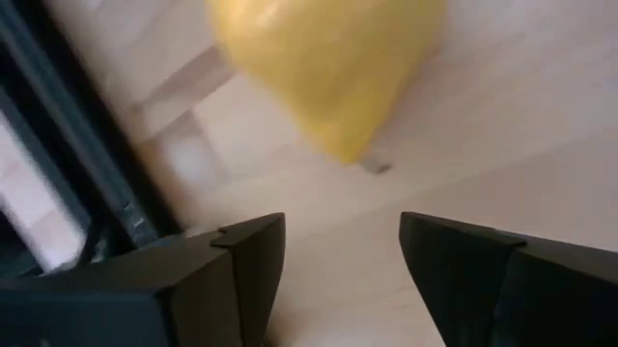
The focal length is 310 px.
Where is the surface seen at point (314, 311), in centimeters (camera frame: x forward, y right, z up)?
(20.6, 0.2, -9.0)

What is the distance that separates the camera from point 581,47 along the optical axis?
10.4 cm

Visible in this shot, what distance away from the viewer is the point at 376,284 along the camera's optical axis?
0.580 ft

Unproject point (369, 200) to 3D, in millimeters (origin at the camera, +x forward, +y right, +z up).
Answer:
(161, 30, -12)

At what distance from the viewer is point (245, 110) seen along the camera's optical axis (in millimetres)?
175

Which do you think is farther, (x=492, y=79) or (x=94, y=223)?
(x=94, y=223)

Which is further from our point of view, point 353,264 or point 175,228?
point 175,228

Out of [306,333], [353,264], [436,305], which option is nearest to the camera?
[436,305]

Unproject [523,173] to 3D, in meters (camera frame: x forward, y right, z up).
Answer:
(0.125, 0.086, 0.001)

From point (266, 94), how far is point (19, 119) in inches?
7.23

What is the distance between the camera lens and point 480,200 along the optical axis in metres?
0.136

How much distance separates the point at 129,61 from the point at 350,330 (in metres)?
0.224

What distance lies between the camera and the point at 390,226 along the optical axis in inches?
6.32

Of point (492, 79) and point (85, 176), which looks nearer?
point (492, 79)

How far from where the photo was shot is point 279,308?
8.69 inches

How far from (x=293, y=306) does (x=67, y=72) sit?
8.46 inches

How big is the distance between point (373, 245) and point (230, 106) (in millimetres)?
112

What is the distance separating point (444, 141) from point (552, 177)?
0.139 ft

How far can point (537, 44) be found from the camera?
10.9cm

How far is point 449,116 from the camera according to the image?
13.0 cm

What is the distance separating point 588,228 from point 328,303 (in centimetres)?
13.8

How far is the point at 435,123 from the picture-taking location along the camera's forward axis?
0.134 meters

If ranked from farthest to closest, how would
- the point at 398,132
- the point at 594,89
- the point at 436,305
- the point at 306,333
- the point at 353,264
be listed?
the point at 306,333
the point at 353,264
the point at 398,132
the point at 594,89
the point at 436,305
